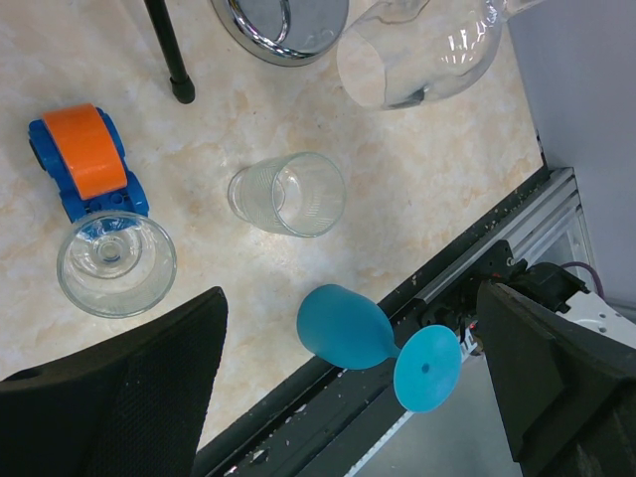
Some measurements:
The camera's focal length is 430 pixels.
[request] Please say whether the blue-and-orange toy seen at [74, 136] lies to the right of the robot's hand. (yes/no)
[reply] no
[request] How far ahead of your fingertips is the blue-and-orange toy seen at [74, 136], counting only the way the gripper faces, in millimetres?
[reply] 151
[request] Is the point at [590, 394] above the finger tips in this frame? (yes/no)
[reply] no
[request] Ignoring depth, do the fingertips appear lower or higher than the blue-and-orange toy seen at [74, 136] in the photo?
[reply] lower
